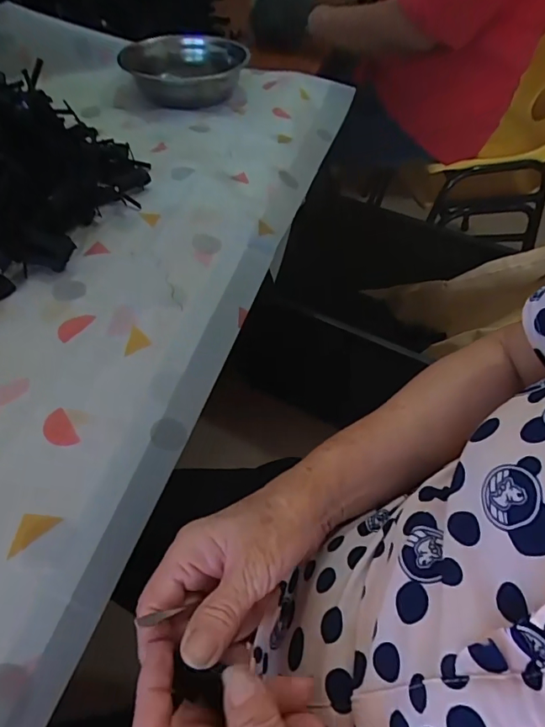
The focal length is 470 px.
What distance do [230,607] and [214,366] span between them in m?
0.222

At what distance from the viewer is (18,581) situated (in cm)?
28.9

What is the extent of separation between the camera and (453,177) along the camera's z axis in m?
1.017

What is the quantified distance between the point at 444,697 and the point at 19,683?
0.226m

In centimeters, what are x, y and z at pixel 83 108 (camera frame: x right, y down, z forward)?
(-30.0, -40.5, 74.6)

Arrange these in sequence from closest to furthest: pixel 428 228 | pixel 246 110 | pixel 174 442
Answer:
pixel 174 442 < pixel 246 110 < pixel 428 228

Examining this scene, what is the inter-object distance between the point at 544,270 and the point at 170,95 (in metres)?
0.756

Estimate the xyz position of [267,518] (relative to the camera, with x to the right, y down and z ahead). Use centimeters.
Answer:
(-0.3, 8.9, 27.0)

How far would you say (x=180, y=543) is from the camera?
26.8cm

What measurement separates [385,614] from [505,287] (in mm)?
896

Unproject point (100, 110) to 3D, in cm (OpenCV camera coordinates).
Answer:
(-27.0, -39.7, 73.6)

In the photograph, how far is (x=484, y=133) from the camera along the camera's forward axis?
1018mm

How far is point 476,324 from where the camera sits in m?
1.031

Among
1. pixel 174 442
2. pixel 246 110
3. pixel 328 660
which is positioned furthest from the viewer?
pixel 246 110

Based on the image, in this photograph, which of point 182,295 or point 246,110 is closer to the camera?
point 182,295

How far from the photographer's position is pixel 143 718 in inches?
8.36

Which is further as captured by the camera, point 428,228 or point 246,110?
point 428,228

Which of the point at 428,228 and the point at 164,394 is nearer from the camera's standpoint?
the point at 164,394

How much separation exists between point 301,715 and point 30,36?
92.6 cm

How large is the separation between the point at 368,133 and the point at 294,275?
0.346 metres

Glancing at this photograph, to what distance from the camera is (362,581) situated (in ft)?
0.898

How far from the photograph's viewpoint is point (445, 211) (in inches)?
42.30

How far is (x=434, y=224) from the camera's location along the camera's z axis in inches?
42.31
